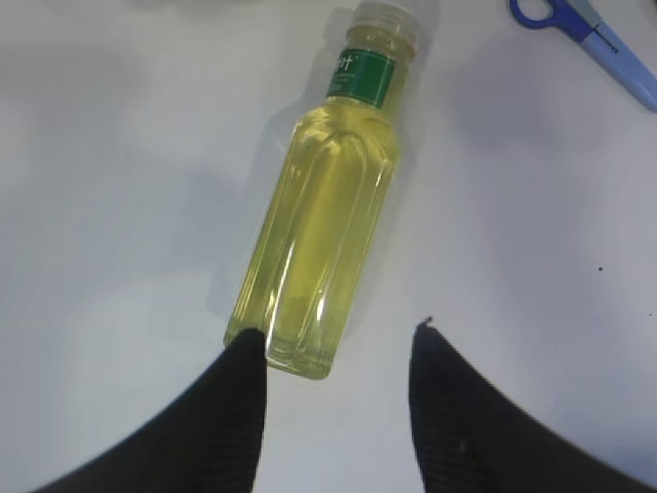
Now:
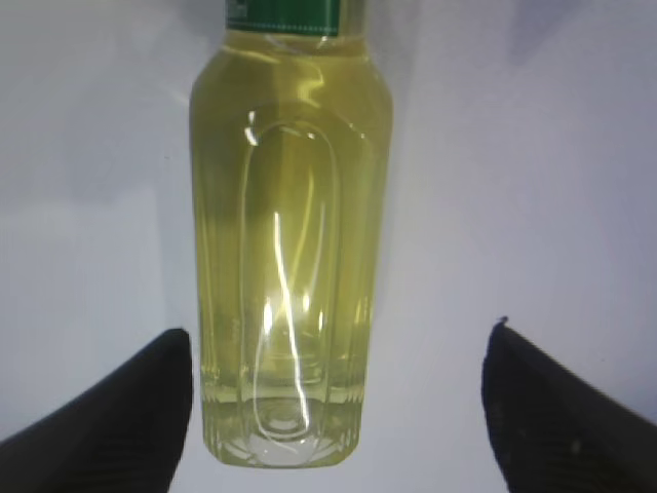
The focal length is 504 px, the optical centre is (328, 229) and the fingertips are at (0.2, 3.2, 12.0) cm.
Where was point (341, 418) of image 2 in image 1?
[323, 345]
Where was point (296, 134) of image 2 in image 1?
[349, 143]
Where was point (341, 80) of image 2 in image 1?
[377, 128]
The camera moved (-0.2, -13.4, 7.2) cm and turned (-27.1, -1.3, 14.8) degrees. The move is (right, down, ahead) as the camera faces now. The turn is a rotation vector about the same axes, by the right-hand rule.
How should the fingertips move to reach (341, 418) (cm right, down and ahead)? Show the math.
Match in image 1: (323, 345)
Lens distortion: small
With the camera's turn undone = (323, 345) rotated by (27.1, 1.3, -14.8) degrees = (333, 101)
Shift in y = 101 - 418 = -317 px
Pixels from centre = 101 - 229 = -128 px
Depth = (focal length · move down - pixels from centre · move ahead) / shift = (504 · (-13.4) - (-128) · 7.2) / (-317) = (-6753.6 - (-921.6)) / (-317) = -5832 / (-317) = 18.4 cm
Right of the camera = (x - centre x) · depth / focal length = (341 - 328) · 18.4 / 504 = 0.5 cm
Down from the camera = (y - centre y) · depth / focal length = (418 - 229) · 18.4 / 504 = 6.9 cm
Offset = (right, down, depth) - fingertips = (0.5, 6.9, 18.4) - (0.2, 3.2, 12.0) = (0.3, 3.7, 6.4) cm
Between the fingers? no
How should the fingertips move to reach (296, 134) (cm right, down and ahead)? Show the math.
Match in image 1: (349, 143)
Lens distortion: small
With the camera's turn undone = (349, 143) rotated by (27.1, 1.3, -14.8) degrees = (303, -150)
Shift in y = -150 - 134 = -284 px
Pixels from centre = -150 - 229 = -379 px
Depth = (focal length · move down - pixels from centre · move ahead) / shift = (504 · (-13.4) - (-379) · 7.2) / (-284) = (-6753.6 - (-2728.8)) / (-284) = -4024.8 / (-284) = 14.2 cm
Right of the camera = (x - centre x) · depth / focal length = (296 - 328) · 14.2 / 504 = -0.9 cm
Down from the camera = (y - centre y) · depth / focal length = (134 - 229) · 14.2 / 504 = -2.7 cm
Offset = (right, down, depth) - fingertips = (-0.9, -2.7, 14.2) - (0.2, 3.2, 12.0) = (-1.1, -5.9, 2.2) cm
Between the fingers? no
